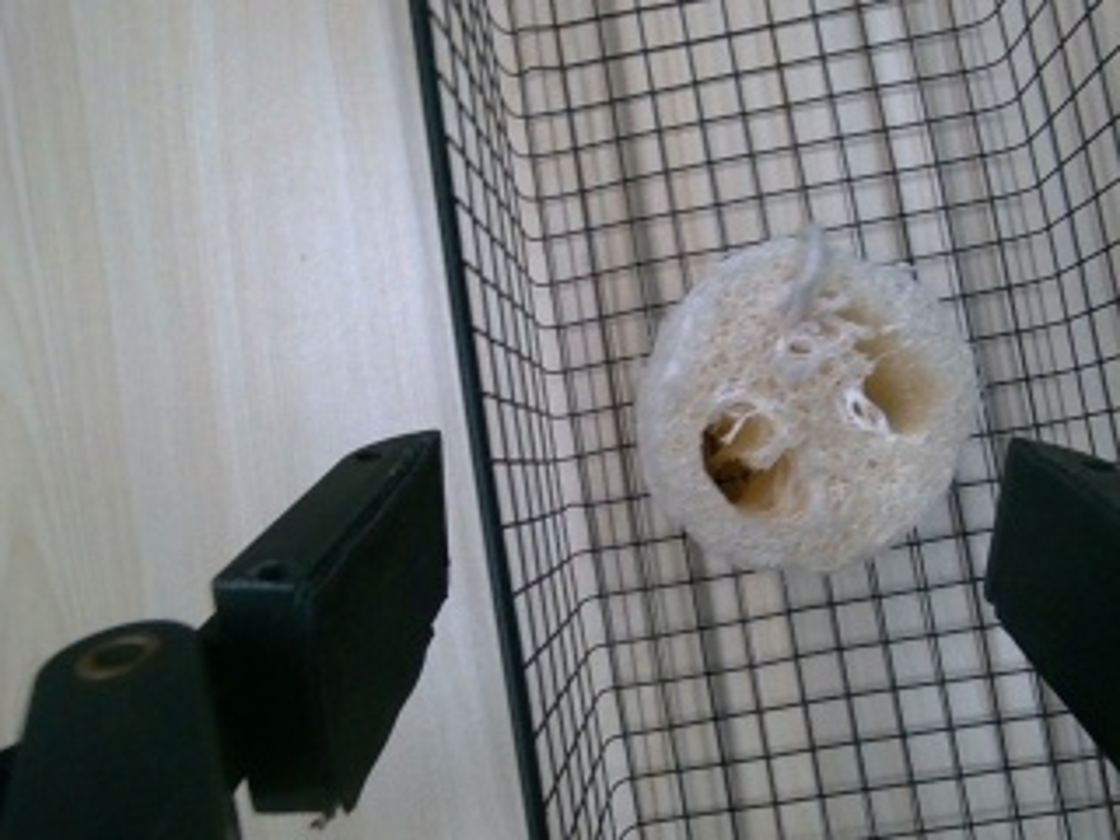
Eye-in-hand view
The real width of the loofah sponge at <806, 386> is roughly 2.3 inches.
